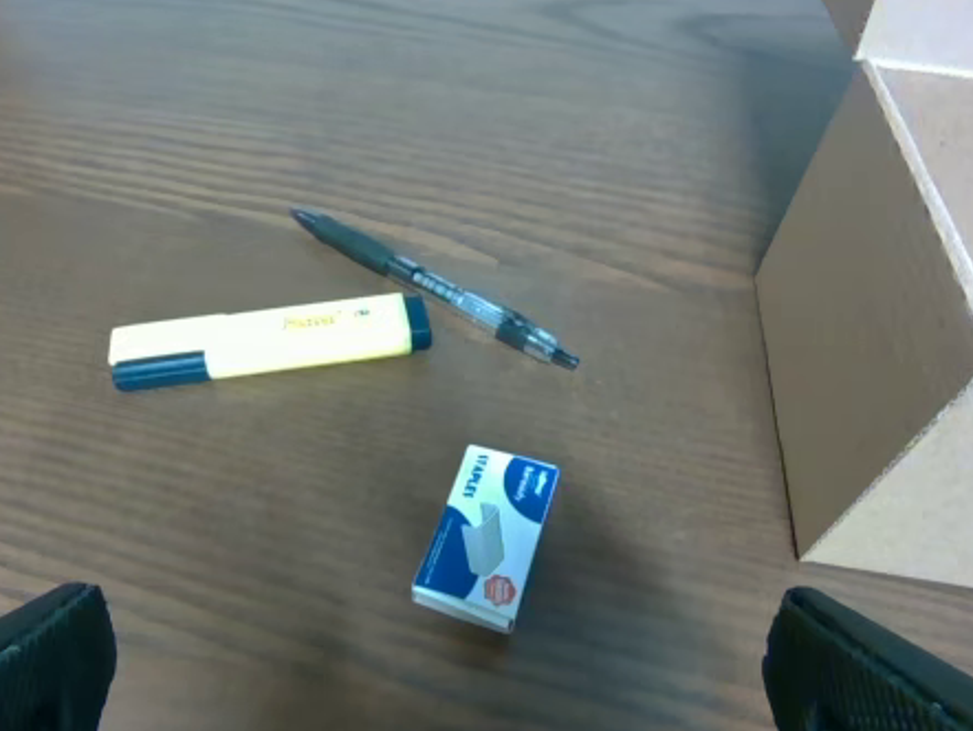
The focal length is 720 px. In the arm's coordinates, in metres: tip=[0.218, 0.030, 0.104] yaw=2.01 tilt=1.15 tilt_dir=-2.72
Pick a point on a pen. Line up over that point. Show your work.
Pen: at (509, 326)
Going straight down, the gripper lands: below the image
Error right in the image ~ 0.034 m
Error up in the image ~ 0.159 m
Image right, in the arm's axes = (cos(yaw), sin(yaw)) = (cos(2.01), sin(2.01)) = (-0.425, 0.905)
Image up, in the arm's axes = (-sin(yaw), cos(yaw)) = (-0.905, -0.425)
Move = error right * image right + error up * image up = 0.034 * (-0.425, 0.905) + 0.159 * (-0.905, -0.425) = (-0.158, -0.037) m
New position = tip + move = (0.218, 0.030) + (-0.158, -0.037) = (0.060, -0.007) m
Distance to move = sqrt((-0.158)**2 + (-0.037)**2) = 0.162 m
Already lined up (within 0.02 m)? 0.162 >= 0.02, so no
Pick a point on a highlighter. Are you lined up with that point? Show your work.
Highlighter: at (337, 331)
Going straight down, the gripper lands: below the image
Error right in the image ~ -0.032 m
Error up in the image ~ 0.148 m
Image right, in the arm's axes = (cos(yaw), sin(yaw)) = (cos(2.01), sin(2.01)) = (-0.425, 0.905)
Image up, in the arm's axes = (-sin(yaw), cos(yaw)) = (-0.905, -0.425)
Move = error right * image right + error up * image up = -0.032 * (-0.425, 0.905) + 0.148 * (-0.905, -0.425) = (-0.120, -0.092) m
New position = tip + move = (0.218, 0.030) + (-0.120, -0.092) = (0.098, -0.062) m
Distance to move = sqrt((-0.120)**2 + (-0.092)**2) = 0.151 m
Lined up (within 0.02 m)? 0.151 >= 0.02, so no
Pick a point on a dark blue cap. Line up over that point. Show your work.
Dark blue cap: at (168, 371)
Going straight down, the gripper lands: below the image
Error right in the image ~ -0.091 m
Error up in the image ~ 0.130 m
Image right, in the arm's axes = (cos(yaw), sin(yaw)) = (cos(2.01), sin(2.01)) = (-0.425, 0.905)
Image up, in the arm's axes = (-sin(yaw), cos(yaw)) = (-0.905, -0.425)
Move = error right * image right + error up * image up = -0.091 * (-0.425, 0.905) + 0.130 * (-0.905, -0.425) = (-0.079, -0.138) m
New position = tip + move = (0.218, 0.030) + (-0.079, -0.138) = (0.139, -0.108) m
Distance to move = sqrt((-0.079)**2 + (-0.138)**2) = 0.159 m
Already lined up (within 0.02 m)? 0.159 >= 0.02, so no
